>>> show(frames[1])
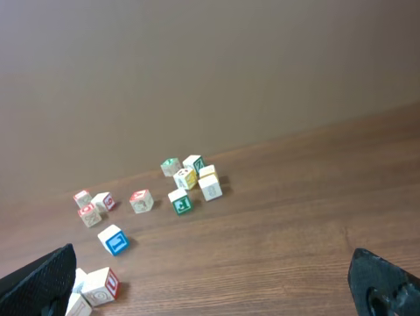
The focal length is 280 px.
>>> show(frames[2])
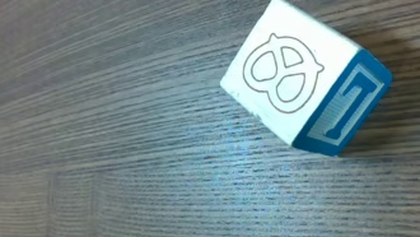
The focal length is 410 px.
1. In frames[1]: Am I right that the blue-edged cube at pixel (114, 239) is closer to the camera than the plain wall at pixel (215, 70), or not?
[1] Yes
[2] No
[1] Yes
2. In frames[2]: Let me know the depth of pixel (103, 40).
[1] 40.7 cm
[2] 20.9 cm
[2] 20.9 cm
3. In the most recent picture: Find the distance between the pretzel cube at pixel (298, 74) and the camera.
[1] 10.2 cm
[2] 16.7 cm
[1] 10.2 cm
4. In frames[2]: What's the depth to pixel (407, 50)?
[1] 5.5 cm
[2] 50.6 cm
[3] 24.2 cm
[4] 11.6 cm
[4] 11.6 cm
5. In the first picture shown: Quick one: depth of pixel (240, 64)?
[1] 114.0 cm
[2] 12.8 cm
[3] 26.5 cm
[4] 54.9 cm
[4] 54.9 cm
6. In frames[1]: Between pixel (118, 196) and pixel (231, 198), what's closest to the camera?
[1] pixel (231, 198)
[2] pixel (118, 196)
[1] pixel (231, 198)
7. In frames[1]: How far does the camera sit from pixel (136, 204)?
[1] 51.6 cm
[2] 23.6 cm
[1] 51.6 cm
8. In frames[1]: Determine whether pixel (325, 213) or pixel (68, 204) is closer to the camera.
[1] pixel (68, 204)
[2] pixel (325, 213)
[2] pixel (325, 213)
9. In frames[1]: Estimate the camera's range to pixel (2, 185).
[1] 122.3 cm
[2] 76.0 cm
[2] 76.0 cm
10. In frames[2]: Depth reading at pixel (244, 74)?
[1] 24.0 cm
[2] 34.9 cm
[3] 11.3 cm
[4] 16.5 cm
[3] 11.3 cm
